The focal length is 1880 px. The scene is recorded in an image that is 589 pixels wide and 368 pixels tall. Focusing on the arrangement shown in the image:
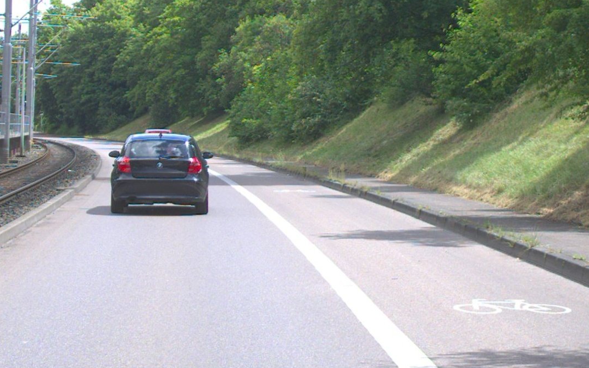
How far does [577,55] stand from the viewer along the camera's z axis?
89.1 ft

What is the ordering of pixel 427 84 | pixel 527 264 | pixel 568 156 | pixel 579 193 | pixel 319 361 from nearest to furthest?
pixel 319 361 → pixel 527 264 → pixel 579 193 → pixel 568 156 → pixel 427 84

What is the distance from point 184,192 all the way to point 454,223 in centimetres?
485

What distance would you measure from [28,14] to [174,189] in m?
44.0

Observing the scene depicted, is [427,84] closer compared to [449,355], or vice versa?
[449,355]

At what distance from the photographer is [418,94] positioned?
69558 millimetres

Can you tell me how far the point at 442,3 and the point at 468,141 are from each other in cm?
787

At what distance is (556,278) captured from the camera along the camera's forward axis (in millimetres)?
19623

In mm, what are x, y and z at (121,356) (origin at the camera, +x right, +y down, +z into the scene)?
(-1167, 1156, 12724)

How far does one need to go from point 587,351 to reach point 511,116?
34.6m

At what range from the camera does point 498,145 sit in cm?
4336

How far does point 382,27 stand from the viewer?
5827 cm

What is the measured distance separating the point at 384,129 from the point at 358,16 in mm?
13136

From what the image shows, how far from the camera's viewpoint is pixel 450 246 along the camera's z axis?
2477 cm

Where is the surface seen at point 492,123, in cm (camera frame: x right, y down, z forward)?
(509, -156, 4853)

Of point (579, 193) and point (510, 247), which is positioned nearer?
point (510, 247)

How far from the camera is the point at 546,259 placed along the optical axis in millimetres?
21625

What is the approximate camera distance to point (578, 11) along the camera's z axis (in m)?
27.3

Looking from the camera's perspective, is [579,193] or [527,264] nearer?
[527,264]

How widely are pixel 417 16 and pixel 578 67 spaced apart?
30980mm

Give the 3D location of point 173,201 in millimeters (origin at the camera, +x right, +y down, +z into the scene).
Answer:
(-2072, 305, 32211)

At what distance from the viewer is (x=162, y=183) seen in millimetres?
31891

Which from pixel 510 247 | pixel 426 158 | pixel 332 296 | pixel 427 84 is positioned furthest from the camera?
pixel 427 84
